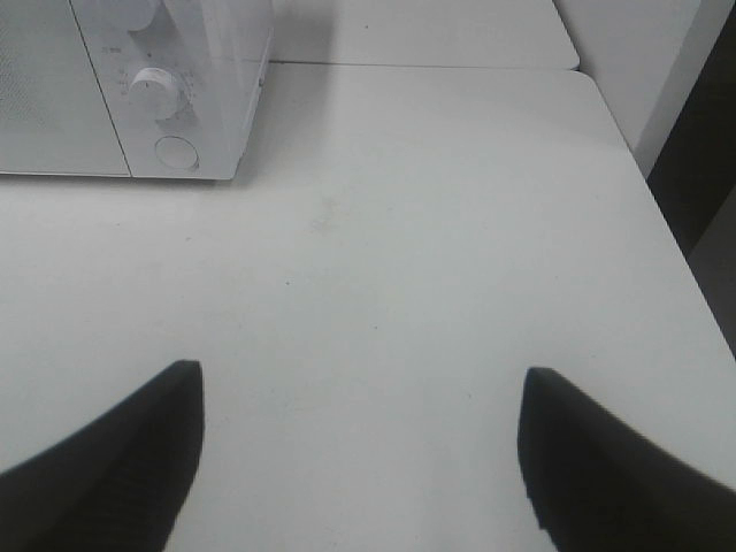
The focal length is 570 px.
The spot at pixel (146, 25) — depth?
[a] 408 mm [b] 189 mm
[a] 408 mm
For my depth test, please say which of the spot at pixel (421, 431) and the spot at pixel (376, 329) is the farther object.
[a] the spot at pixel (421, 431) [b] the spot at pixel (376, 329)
[b] the spot at pixel (376, 329)
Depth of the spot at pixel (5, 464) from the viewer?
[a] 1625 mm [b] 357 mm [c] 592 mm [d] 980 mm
[b] 357 mm
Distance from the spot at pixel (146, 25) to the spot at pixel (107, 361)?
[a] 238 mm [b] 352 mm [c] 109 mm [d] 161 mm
[a] 238 mm
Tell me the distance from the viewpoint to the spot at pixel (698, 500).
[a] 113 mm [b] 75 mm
[b] 75 mm
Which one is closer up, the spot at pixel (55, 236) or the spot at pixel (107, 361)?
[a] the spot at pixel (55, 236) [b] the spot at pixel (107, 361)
[b] the spot at pixel (107, 361)
